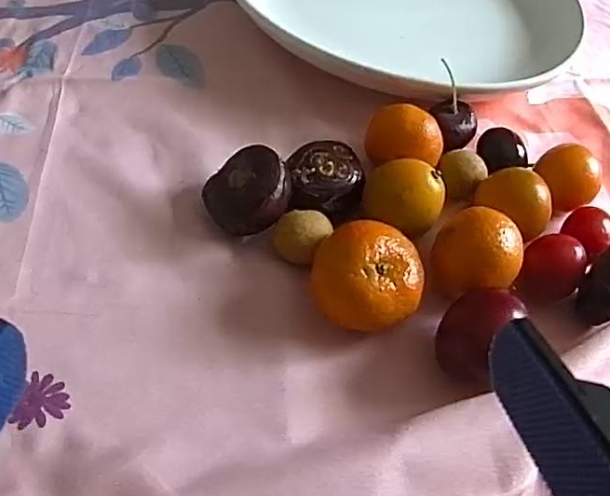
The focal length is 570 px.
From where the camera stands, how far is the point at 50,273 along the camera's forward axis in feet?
0.764

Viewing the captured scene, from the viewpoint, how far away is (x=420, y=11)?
0.361m

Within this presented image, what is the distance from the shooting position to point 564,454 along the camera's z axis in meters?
0.085

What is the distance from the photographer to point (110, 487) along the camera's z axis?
0.564 ft

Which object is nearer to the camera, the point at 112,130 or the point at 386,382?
the point at 386,382

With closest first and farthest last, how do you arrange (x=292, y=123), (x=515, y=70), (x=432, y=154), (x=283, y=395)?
(x=283, y=395) → (x=432, y=154) → (x=292, y=123) → (x=515, y=70)

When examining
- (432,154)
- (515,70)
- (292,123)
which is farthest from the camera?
(515,70)

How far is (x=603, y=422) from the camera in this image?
0.079 m

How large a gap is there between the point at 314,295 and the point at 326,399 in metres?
0.042

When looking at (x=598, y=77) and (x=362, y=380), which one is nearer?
(x=362, y=380)

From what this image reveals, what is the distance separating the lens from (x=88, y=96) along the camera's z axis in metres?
0.295

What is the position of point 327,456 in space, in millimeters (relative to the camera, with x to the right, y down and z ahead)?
(9, 72, 188)

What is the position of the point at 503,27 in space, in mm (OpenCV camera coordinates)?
(142, -148, 362)

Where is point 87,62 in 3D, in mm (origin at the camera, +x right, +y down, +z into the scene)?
(-129, -108, 309)

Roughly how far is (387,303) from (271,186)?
71 mm

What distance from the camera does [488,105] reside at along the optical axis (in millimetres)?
322

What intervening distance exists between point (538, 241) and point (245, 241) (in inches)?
5.25

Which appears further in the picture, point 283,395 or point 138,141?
point 138,141

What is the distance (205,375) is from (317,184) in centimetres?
9.7

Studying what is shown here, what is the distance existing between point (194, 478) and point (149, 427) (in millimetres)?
31

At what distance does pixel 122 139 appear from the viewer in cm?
28.0

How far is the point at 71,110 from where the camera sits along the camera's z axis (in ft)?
0.942
